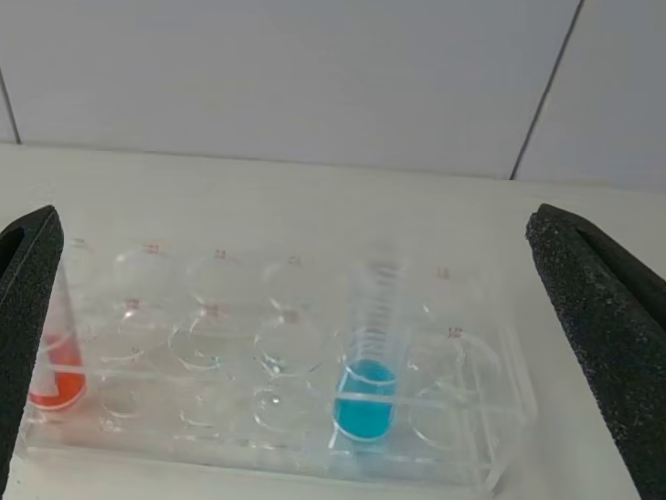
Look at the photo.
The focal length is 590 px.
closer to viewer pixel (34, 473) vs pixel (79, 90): pixel (34, 473)
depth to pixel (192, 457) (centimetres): 30.3
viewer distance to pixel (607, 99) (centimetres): 44.7
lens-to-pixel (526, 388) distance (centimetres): 35.5
